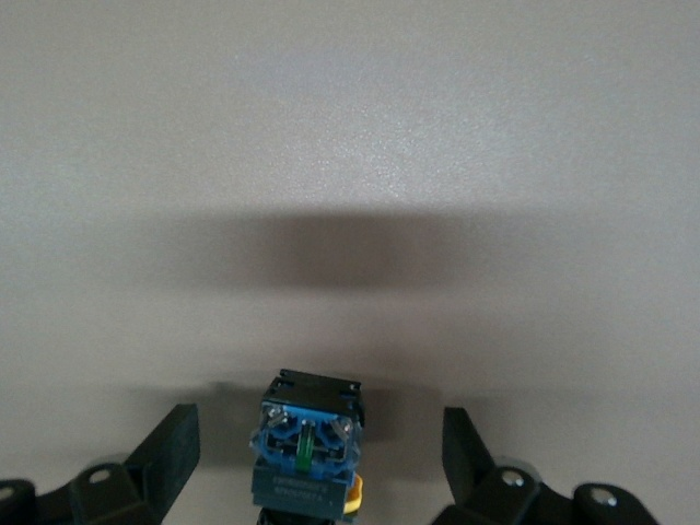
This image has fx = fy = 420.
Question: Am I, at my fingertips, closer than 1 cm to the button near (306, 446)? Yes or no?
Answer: No.

